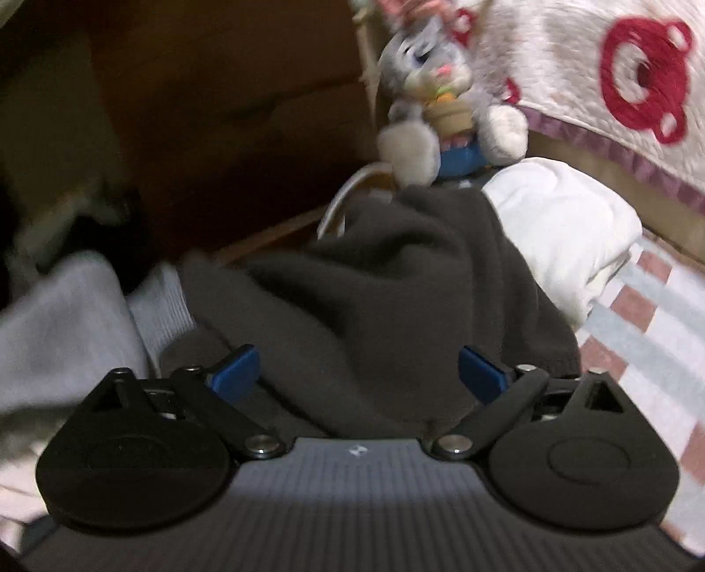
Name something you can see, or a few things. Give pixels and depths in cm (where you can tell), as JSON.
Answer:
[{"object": "folded white garment", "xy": [560, 233], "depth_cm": 35.2}, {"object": "pale grey garment", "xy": [66, 317]}, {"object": "white cable", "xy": [337, 199]}, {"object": "dark brown knitted sweater", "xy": [388, 286], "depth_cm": 25.6}]

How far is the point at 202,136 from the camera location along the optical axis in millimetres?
379

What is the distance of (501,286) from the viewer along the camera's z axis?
0.947 feet

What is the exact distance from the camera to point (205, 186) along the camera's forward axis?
1.384 feet

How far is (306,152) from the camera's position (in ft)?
1.520

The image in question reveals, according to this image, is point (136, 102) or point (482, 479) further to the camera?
point (136, 102)

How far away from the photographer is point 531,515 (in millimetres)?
37

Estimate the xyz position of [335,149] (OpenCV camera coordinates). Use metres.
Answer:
(-0.031, -0.189, 0.482)

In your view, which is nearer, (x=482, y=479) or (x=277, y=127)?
(x=482, y=479)

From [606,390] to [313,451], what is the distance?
8.2cm

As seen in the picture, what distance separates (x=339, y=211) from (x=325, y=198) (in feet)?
0.352

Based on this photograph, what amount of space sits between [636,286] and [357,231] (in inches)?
17.16

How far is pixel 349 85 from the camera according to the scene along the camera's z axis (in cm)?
43.3

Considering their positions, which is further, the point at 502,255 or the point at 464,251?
the point at 502,255

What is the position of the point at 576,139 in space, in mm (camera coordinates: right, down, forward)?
(460, -279, 534)

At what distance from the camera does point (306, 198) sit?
1.651 feet

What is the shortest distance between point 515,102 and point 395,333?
0.587m

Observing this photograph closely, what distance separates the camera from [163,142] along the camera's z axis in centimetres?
36.0
